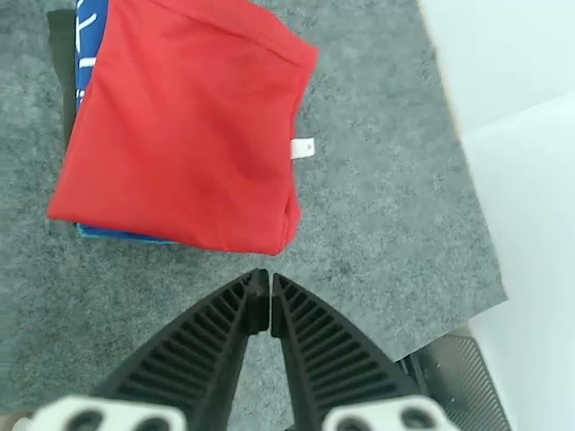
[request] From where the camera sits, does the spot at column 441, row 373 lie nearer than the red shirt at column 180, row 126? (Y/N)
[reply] N
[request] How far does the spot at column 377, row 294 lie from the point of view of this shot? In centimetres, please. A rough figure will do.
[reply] 40 centimetres from the camera.
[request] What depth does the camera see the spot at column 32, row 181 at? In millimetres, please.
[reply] Around 276 millimetres.
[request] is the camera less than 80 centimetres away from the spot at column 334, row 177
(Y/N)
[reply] Y
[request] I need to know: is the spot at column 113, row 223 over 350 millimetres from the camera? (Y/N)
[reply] N
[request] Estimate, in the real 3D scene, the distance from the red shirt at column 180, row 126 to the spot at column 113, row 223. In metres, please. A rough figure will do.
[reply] Estimated: 0.07 metres.
